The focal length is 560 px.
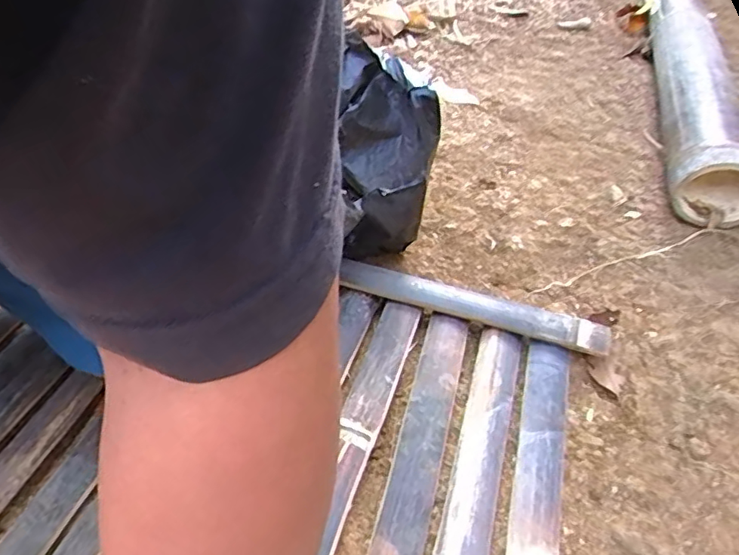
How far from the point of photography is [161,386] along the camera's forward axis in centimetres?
16.5

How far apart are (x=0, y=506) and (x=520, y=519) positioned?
0.352 metres

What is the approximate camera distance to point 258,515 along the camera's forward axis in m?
0.177

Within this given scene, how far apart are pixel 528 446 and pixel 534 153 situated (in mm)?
466

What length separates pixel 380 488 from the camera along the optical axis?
411 millimetres

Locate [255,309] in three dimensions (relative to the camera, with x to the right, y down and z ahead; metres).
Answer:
(-0.031, 0.009, 0.149)

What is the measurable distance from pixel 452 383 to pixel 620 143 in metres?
0.499

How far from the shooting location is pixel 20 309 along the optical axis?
334 mm

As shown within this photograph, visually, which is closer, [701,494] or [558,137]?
[701,494]

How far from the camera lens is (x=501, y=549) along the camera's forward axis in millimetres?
381

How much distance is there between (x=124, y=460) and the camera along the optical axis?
0.177 m

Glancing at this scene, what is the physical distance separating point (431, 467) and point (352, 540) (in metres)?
0.074

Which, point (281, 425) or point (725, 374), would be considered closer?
point (281, 425)

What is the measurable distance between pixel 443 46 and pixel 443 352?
30.29 inches

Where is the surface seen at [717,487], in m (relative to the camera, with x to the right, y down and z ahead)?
(0.244, 0.147, 0.411)

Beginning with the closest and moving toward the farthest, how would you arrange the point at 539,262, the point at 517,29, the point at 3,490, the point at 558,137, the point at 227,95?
the point at 227,95 → the point at 3,490 → the point at 539,262 → the point at 558,137 → the point at 517,29

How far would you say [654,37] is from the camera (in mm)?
1037

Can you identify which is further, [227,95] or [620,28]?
[620,28]

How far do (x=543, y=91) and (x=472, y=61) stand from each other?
17.3 cm

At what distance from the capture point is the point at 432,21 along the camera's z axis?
3.773 feet

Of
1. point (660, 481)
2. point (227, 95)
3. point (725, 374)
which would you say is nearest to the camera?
point (227, 95)

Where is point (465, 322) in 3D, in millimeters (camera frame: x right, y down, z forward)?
(86, 41, 513)

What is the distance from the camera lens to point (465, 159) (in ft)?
2.500
